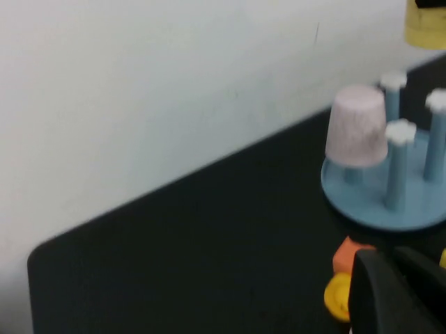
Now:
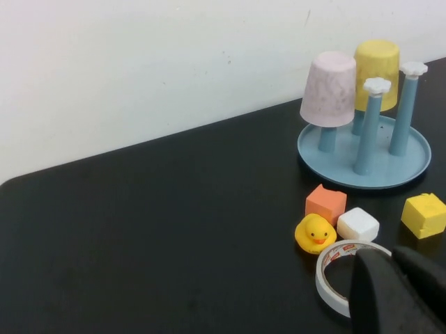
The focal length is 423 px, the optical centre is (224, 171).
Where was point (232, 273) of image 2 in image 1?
out of view
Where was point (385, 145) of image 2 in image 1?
[418, 168]
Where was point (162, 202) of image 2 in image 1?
[186, 266]
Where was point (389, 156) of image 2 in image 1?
[424, 183]
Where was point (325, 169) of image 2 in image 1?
[354, 207]
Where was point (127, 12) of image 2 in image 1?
[124, 74]
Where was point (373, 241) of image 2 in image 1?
hidden
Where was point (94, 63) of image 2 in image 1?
[100, 129]
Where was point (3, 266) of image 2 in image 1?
out of view
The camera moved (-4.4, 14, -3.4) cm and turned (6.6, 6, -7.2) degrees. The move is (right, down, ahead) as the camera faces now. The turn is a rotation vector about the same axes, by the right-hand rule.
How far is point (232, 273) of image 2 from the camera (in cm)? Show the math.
Match in image 1: out of view, so can't triangulate
Estimated depth: about 47.8 cm
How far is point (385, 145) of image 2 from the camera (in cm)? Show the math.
Match in image 1: (418, 168)
Lens distortion: small
Without the rotation = (418, 168) rotated by (-6.6, -6, 7.2) degrees = (364, 237)
Disparity in y = 237 - 145 = 92 px
Pixels from centre = 237 - 171 = 66 px
Depth = (focal length * move down - pixels from centre * move ahead) / disparity = (423 * 14 - 66 * (-3.4)) / 92 = (5922 - (-224.4)) / 92 = 6146.4 / 92 = 66.8 cm
